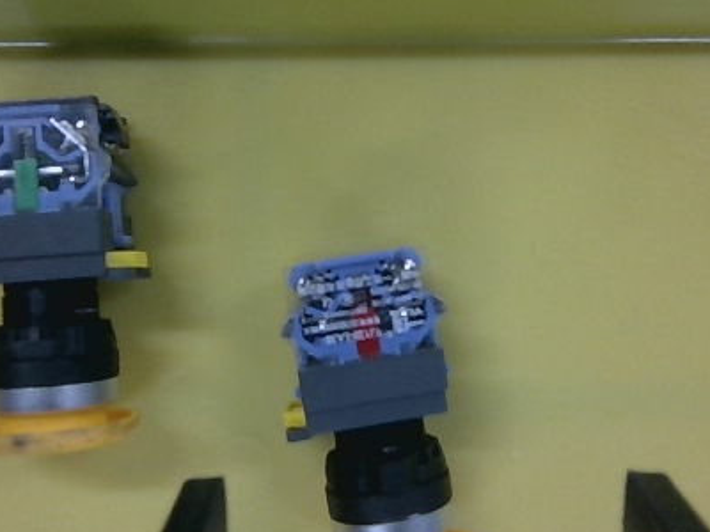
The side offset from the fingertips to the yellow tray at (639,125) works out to 60 mm to the right.
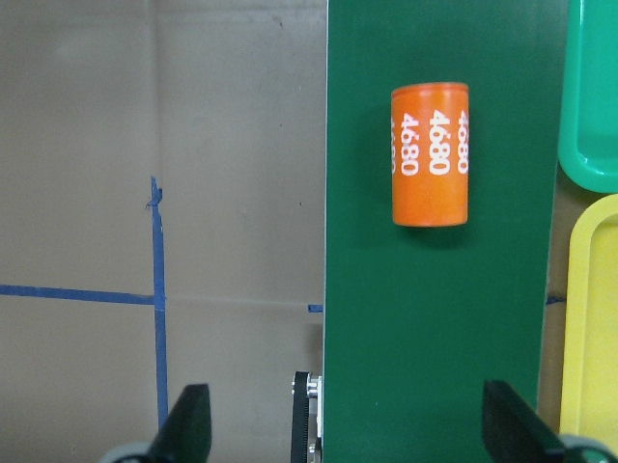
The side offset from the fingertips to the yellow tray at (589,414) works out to 219 mm to the right.
